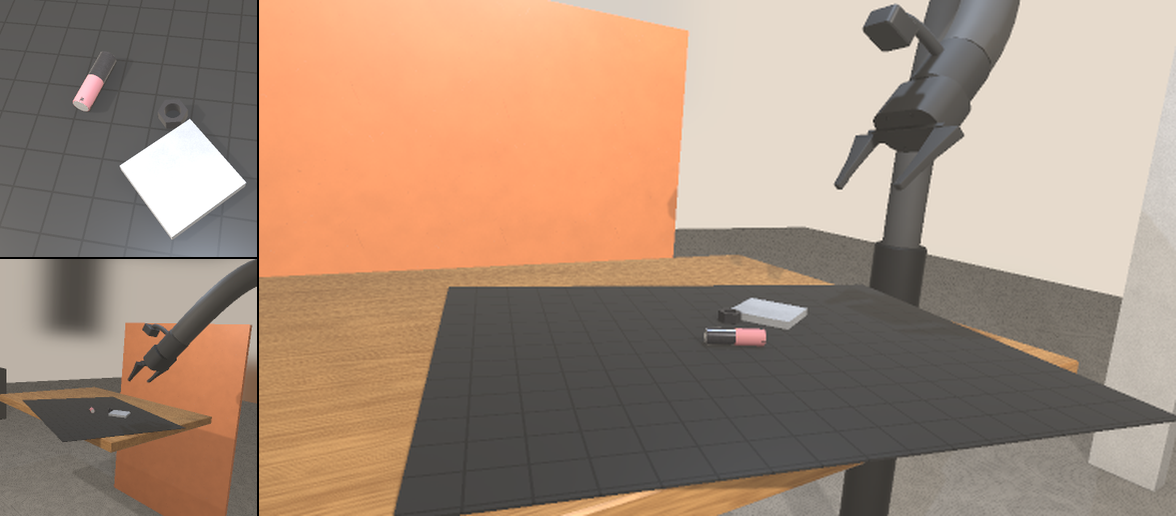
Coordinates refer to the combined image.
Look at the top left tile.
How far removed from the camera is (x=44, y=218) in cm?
30.0

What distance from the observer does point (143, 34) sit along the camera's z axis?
36.6cm

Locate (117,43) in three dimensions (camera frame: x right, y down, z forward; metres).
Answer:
(-0.009, -0.072, 0.365)

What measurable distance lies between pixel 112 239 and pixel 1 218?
0.263ft

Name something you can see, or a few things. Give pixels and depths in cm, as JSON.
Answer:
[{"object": "battery", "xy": [95, 81], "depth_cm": 33.2}, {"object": "tile", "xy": [182, 178], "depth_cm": 29.2}, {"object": "nut", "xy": [172, 107], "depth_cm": 32.2}]

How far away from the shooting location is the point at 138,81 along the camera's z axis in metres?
0.343

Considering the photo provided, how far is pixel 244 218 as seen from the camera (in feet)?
0.923

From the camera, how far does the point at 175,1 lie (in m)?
0.379

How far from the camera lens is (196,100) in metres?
0.328

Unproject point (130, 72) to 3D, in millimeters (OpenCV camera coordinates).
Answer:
(2, -46, 349)

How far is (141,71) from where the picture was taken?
348 millimetres

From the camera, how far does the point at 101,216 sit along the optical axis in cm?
29.5
